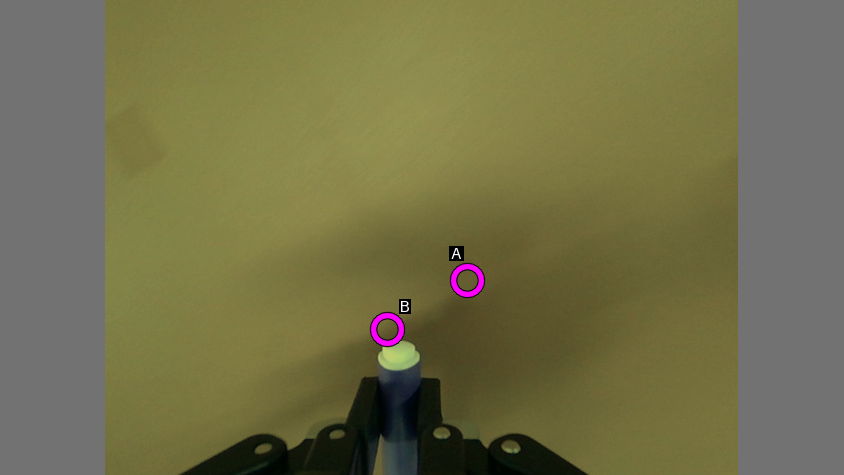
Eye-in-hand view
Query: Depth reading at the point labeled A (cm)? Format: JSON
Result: {"result_cm": 23.0}
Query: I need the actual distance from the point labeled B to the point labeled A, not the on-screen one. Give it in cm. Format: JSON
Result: {"result_cm": 5.3}
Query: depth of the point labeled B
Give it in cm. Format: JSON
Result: {"result_cm": 23.3}
